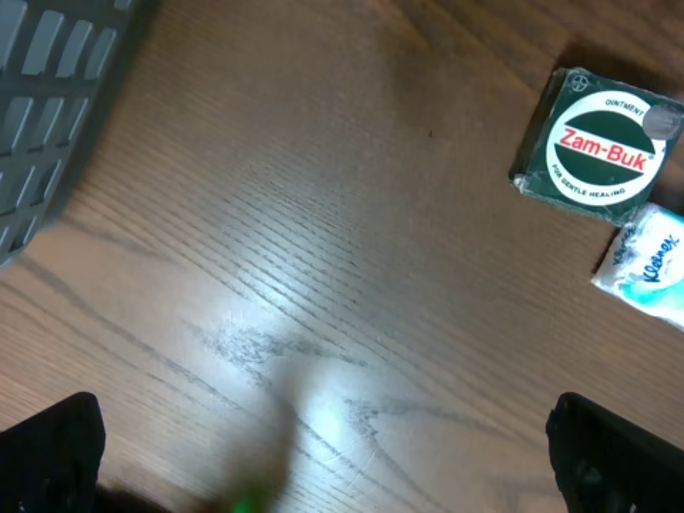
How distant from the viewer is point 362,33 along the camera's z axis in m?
0.253

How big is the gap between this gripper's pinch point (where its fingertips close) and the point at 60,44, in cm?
18.6

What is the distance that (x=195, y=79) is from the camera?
0.877 ft

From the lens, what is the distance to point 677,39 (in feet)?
0.792

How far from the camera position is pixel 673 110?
22.8cm

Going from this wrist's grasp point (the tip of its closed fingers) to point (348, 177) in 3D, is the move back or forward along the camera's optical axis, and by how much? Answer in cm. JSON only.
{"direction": "forward", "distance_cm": 17.9}

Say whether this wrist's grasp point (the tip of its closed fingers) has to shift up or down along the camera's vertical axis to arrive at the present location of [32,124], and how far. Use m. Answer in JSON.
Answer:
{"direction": "up", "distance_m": 0.092}

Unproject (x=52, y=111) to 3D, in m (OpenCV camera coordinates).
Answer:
(-0.134, -0.067, 0.206)

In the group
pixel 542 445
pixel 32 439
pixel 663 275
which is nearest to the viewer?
pixel 32 439

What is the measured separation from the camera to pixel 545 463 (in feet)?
1.017

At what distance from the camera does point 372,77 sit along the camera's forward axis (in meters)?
0.259

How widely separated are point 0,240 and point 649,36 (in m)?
0.350

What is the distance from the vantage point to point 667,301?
24.6cm

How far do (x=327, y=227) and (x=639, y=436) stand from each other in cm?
22.1

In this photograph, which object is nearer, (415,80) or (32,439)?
(32,439)

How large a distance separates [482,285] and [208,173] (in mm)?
180

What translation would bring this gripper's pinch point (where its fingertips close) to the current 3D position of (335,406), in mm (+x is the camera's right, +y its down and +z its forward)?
(1, 68, 219)

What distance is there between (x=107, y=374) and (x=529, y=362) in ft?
0.946

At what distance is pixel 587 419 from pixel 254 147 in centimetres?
23.4

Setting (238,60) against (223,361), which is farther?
(223,361)

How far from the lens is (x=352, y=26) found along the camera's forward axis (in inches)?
9.96

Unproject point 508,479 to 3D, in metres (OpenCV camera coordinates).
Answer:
(0.112, 0.151, 0.316)

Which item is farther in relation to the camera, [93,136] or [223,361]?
[223,361]

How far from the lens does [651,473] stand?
0.220ft

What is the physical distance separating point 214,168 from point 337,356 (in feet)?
0.470

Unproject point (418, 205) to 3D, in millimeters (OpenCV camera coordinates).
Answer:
(44, -30, 275)

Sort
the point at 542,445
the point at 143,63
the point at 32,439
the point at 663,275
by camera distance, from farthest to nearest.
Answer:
the point at 542,445 → the point at 143,63 → the point at 663,275 → the point at 32,439
